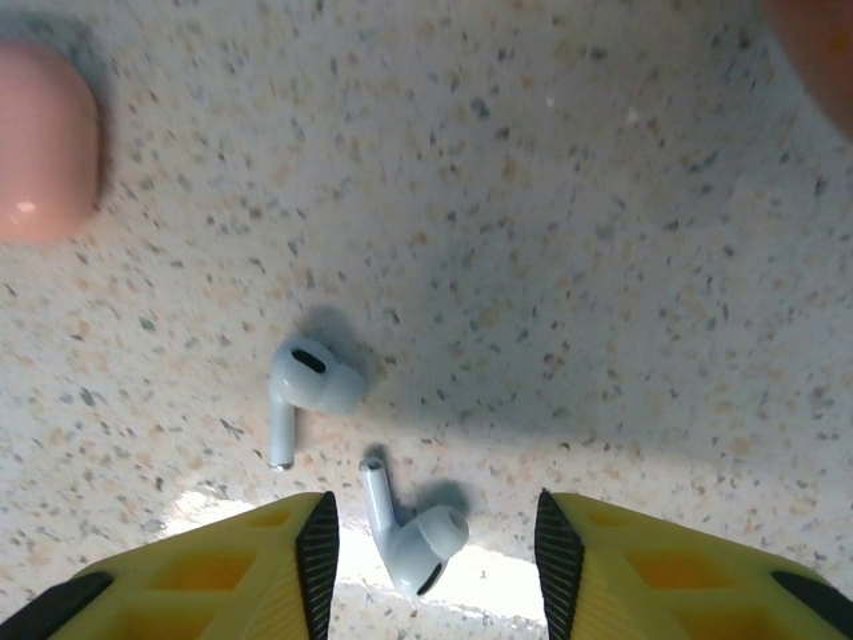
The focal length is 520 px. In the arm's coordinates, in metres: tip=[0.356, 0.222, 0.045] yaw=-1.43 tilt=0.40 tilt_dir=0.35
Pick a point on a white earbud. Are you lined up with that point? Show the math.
White earbud: at (416, 550)
Spot straight below the gripper: (448, 457)
Gap right in the image ~ -0.008 m
Gap up in the image ~ -0.024 m
Image right, in the arm's axes = (cos(yaw), sin(yaw)) = (cos(-1.43), sin(-1.43)) = (0.140, -0.990)
Image up, in the arm's axes = (-sin(yaw), cos(yaw)) = (0.990, 0.140)
Move = gap right * image right + gap up * image up = -0.008 * (0.140, -0.990) + (-0.024) * (0.990, 0.140) = (-0.025, 0.005) m
Target = tip + move = (0.356, 0.222) + (-0.025, 0.005) = (0.331, 0.227) m
Length of the move = sqrt((-0.025)**2 + 0.005**2) = 0.025 m
Lined up (within 0.02 m)? 0.025 >= 0.02, so no
